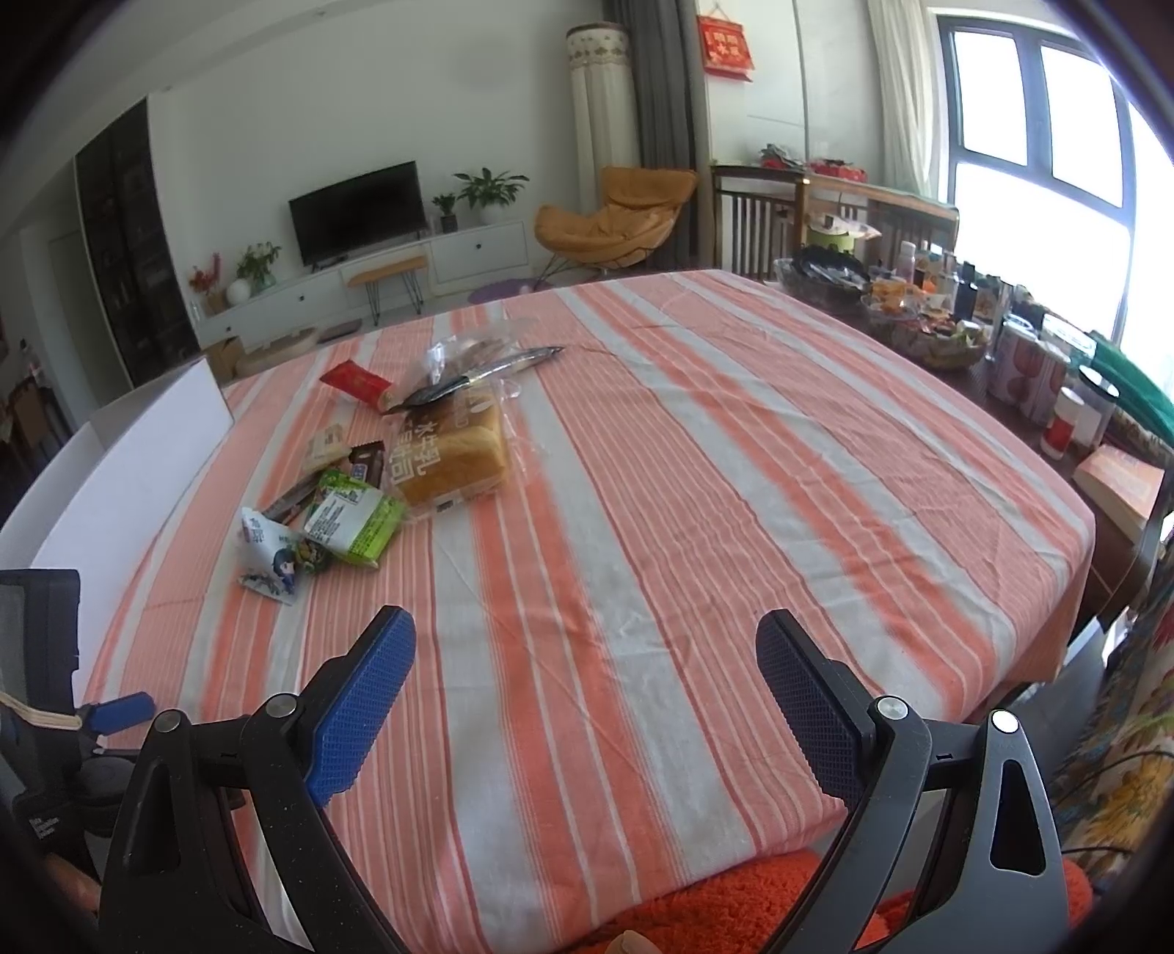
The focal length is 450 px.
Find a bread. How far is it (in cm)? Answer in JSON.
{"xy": [450, 452], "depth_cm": 26.7}
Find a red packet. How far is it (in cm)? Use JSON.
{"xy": [352, 379], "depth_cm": 41.3}
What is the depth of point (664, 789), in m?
0.150
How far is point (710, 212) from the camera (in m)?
2.096
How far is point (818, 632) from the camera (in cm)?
19.5
